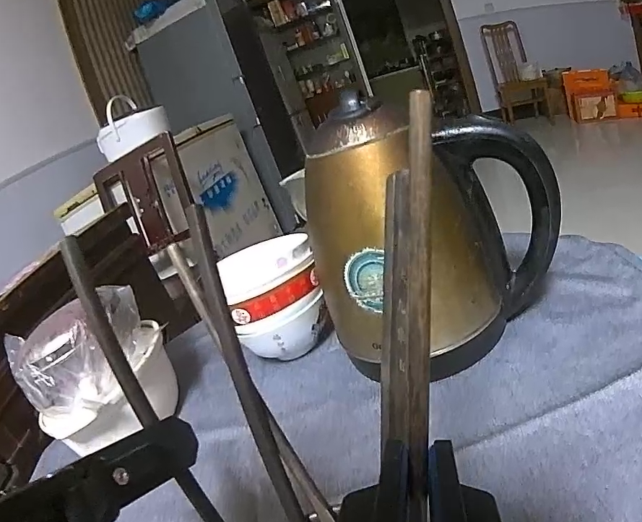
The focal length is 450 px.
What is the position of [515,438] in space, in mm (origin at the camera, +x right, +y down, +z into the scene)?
(129, 118, 261)

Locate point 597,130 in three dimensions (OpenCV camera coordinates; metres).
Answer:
(2.144, -1.157, 2.991)

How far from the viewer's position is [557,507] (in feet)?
0.660

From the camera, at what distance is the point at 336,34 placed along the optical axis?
4177mm

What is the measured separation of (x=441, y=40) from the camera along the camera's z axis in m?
4.210

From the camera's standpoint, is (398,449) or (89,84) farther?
(89,84)

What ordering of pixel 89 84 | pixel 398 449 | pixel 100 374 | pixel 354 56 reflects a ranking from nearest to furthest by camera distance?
pixel 398 449 < pixel 100 374 < pixel 89 84 < pixel 354 56

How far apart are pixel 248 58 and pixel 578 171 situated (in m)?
2.219

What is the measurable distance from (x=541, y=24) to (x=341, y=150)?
4.500m

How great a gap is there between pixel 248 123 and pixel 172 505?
2627 mm

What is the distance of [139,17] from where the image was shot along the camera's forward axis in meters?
2.437

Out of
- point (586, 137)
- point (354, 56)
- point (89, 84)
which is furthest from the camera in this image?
point (354, 56)

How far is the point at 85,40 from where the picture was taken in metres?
2.186

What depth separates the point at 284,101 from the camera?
332.0 centimetres

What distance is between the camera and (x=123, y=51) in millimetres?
2546

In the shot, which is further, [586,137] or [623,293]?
[586,137]

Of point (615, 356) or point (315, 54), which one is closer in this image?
point (615, 356)

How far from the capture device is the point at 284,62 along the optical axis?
3682mm

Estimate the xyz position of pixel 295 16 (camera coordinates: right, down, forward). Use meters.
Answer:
(-0.374, -2.517, 4.086)

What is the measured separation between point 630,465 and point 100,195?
5.777 feet

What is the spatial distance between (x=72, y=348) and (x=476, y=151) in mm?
394

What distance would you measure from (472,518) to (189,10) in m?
3.048

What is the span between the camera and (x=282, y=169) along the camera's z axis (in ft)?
9.574
